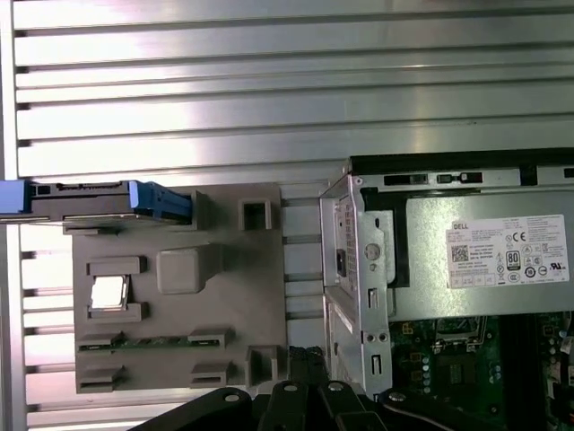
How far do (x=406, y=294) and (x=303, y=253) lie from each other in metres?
0.167

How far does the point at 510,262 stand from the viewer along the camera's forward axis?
0.724 ft

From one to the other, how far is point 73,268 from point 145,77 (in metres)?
0.215

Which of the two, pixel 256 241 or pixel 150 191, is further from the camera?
pixel 256 241

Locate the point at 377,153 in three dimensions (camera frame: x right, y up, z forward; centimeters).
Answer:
(9.7, 7.1, 38.1)

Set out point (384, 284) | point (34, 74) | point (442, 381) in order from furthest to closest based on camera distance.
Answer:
point (34, 74), point (442, 381), point (384, 284)

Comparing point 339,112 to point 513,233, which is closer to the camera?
point 513,233

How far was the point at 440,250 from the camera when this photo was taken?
0.721 ft

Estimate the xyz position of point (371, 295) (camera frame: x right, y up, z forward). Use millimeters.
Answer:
(49, -44, 204)

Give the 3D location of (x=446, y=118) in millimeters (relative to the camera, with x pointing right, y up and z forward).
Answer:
(174, 109, 385)

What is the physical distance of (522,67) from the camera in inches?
15.28

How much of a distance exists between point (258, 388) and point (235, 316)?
0.073 m

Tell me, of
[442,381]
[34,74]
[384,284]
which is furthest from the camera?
[34,74]

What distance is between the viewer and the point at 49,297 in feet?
1.210

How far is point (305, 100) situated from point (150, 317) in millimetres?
280

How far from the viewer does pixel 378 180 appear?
0.691 ft

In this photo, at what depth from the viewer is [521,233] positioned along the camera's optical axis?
0.221 m

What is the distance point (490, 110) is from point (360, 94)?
144 millimetres

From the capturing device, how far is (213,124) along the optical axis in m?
0.378

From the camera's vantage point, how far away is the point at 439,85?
38.6 cm

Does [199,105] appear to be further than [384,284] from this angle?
Yes

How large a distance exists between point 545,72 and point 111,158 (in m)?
0.483

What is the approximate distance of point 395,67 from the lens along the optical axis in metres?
0.385
